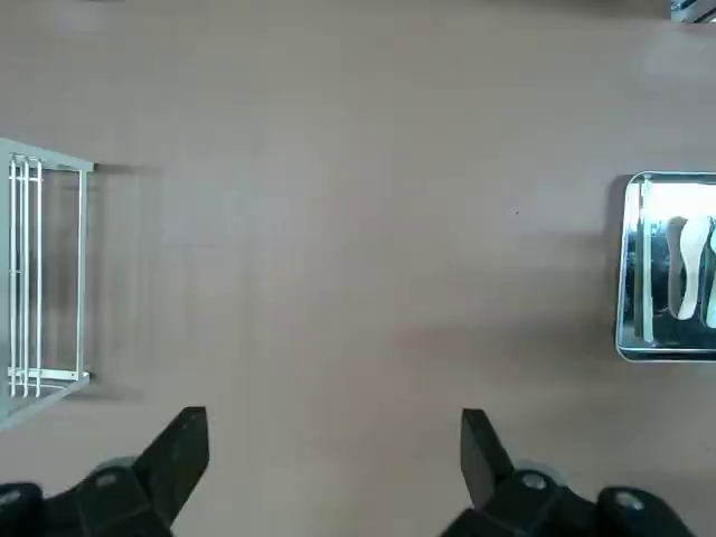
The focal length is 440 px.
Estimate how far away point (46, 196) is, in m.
0.60
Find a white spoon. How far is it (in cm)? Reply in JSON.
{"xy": [695, 234], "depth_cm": 60.7}
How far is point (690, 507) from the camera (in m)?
0.64
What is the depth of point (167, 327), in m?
0.62
